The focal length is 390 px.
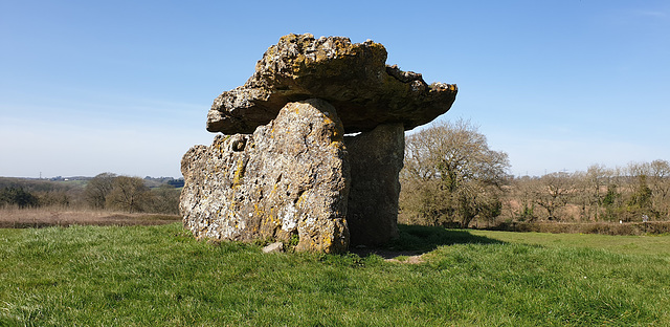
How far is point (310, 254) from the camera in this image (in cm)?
816

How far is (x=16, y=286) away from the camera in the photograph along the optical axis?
5.91 meters

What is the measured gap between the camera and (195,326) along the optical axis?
4.67 meters

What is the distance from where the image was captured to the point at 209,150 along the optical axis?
38.1 feet

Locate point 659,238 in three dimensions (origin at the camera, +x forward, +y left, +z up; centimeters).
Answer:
(2348, -1932, -446)

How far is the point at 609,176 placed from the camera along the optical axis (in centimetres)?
4403

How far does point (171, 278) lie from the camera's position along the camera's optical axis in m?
6.47

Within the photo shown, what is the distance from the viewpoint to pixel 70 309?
4.95 meters

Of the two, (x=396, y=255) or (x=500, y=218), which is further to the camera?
(x=500, y=218)

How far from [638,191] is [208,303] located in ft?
145

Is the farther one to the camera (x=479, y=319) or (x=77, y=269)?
(x=77, y=269)

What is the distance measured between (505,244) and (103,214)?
70.7 feet

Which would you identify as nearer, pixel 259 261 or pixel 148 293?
pixel 148 293

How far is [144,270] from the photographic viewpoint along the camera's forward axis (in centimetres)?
678

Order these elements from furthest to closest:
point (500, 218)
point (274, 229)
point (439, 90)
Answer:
point (500, 218) > point (439, 90) > point (274, 229)

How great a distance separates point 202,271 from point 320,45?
5352 mm

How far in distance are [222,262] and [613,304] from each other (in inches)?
249

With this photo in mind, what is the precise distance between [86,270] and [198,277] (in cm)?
204

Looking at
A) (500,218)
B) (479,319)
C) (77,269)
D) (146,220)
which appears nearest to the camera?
(479,319)

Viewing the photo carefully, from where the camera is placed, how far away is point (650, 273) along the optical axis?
7.20m

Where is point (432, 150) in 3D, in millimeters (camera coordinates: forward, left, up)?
(31875, -7924, 1059)

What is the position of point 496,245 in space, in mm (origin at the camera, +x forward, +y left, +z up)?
(10070, -4137, -2102)

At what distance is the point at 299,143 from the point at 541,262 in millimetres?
5820
